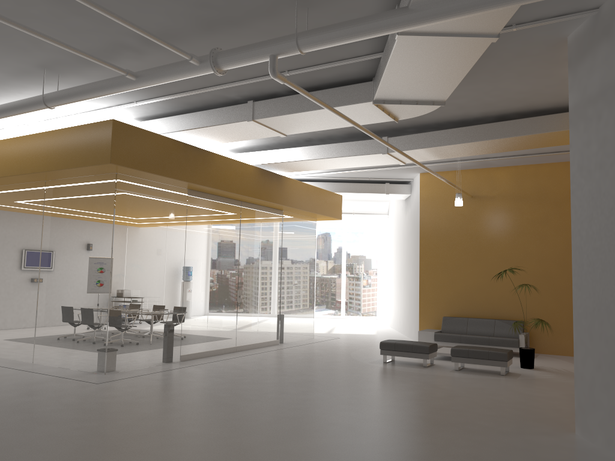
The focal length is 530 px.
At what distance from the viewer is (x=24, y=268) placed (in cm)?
982

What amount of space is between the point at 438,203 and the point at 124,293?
331 inches

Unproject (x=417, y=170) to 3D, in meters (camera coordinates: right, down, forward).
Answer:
(2.87, -1.57, 13.96)

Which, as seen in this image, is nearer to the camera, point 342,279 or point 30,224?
point 30,224

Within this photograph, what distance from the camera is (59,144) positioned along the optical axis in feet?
28.8

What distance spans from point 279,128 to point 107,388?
480 centimetres

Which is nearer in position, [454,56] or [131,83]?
[454,56]

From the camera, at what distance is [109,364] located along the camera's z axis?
28.2 feet

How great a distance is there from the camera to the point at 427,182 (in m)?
14.1

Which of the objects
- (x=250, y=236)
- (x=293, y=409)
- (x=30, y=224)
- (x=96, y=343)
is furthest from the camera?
(x=250, y=236)

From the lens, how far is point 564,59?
685 centimetres

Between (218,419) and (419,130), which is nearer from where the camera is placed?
(218,419)

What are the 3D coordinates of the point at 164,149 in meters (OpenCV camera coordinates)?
(-2.45, -1.38, 9.09)

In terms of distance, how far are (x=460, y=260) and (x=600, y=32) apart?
28.0ft

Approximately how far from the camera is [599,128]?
5.48 meters

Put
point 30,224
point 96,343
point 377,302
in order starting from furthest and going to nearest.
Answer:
point 377,302, point 30,224, point 96,343

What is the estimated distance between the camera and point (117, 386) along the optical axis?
768cm

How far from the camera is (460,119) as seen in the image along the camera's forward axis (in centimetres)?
945

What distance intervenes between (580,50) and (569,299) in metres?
7.84

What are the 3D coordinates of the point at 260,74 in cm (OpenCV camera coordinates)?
(-67, -223, 761)

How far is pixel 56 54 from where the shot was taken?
23.3 feet

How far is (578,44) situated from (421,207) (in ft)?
27.3

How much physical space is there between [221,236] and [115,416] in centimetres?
552
